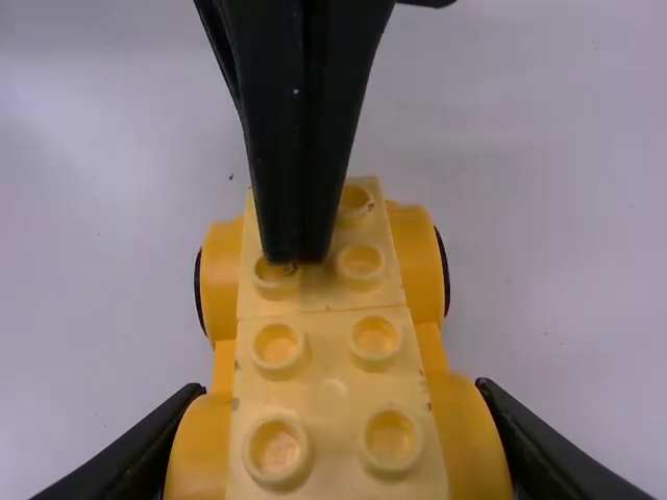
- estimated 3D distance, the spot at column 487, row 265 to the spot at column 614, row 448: 6 cm
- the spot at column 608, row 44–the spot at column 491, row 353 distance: 19 cm
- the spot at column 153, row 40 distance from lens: 24 cm
